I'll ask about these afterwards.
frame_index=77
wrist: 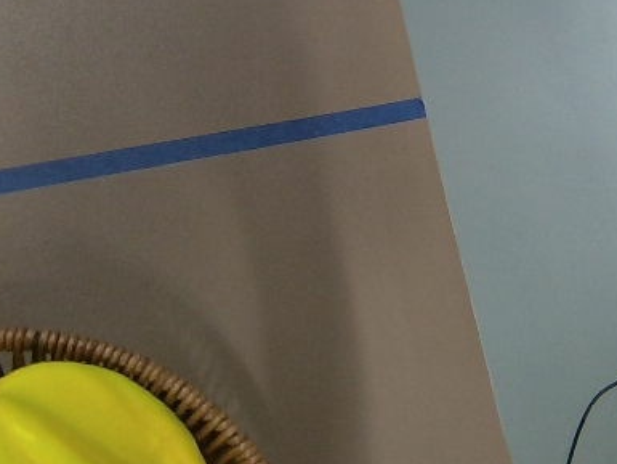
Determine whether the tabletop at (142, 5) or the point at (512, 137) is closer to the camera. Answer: The tabletop at (142, 5)
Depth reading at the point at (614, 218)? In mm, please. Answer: Approximately 1319 millimetres
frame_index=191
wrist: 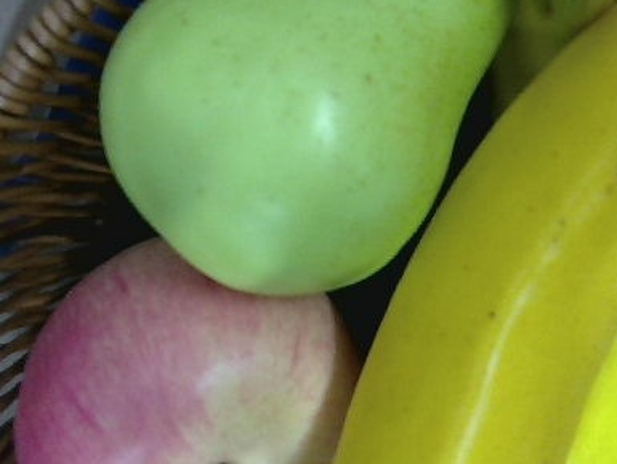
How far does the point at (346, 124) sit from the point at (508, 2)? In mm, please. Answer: Approximately 47 millimetres
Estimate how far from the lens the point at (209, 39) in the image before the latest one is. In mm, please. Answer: Approximately 333 millimetres
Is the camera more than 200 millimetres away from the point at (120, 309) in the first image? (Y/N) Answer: Y
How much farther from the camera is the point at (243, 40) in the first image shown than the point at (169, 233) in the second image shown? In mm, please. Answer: 195 millimetres
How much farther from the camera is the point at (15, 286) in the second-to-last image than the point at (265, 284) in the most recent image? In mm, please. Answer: 163 millimetres
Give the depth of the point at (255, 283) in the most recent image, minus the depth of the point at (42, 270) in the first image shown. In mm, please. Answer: -166 millimetres
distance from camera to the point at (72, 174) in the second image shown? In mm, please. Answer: Approximately 182 millimetres
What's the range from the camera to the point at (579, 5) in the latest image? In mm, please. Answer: Approximately 132 millimetres
